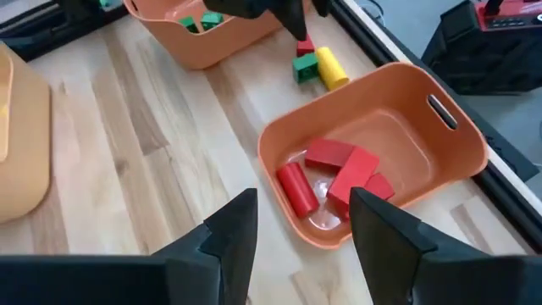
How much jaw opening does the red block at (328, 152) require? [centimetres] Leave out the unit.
3.4
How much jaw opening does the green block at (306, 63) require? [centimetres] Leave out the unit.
3.5
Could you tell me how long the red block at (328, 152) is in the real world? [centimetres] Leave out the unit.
5.0
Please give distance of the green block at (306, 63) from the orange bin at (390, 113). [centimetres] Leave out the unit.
13.3
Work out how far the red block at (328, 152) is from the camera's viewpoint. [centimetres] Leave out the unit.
32.8
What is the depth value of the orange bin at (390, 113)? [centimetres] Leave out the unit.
36.1
